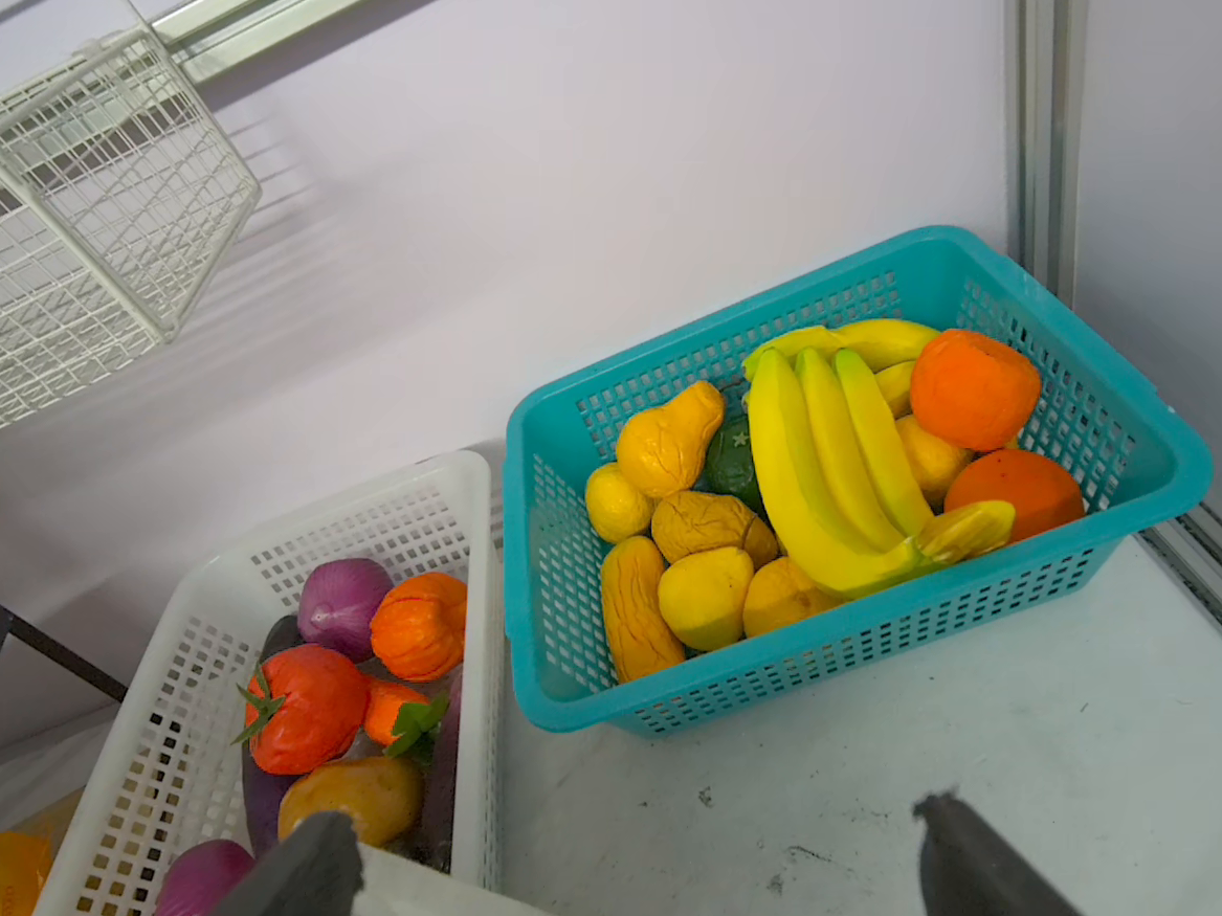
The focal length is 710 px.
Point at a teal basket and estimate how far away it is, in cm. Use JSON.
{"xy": [1157, 438], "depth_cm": 33.3}
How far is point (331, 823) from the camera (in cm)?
9.0
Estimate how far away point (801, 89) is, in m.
0.435
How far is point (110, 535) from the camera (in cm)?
55.9
